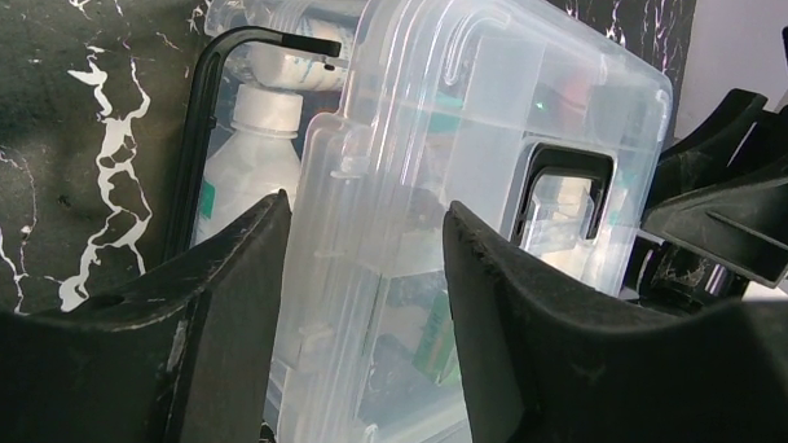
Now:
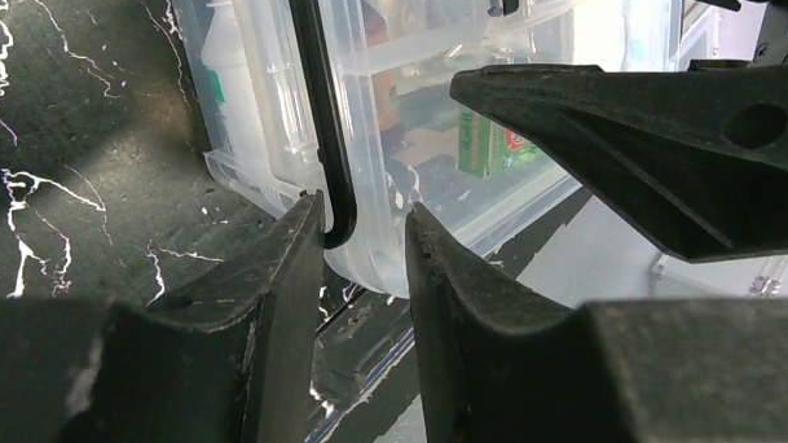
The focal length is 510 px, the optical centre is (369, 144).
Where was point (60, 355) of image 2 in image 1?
on the gripper
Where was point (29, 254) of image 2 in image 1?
hidden
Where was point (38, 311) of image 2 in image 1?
on the gripper
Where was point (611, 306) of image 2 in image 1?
on the gripper
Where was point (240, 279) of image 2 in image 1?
on the gripper
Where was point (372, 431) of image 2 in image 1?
out of view
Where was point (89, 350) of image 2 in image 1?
on the gripper
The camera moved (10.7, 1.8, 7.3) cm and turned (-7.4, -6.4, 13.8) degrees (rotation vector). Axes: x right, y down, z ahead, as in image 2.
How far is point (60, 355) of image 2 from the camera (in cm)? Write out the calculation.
In image 1: it moves with the camera, so can't triangulate
Depth by eye ≈ 3.1 cm
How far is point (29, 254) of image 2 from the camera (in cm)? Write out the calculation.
In image 1: hidden, so can't triangulate
Depth by eye ≈ 20.5 cm
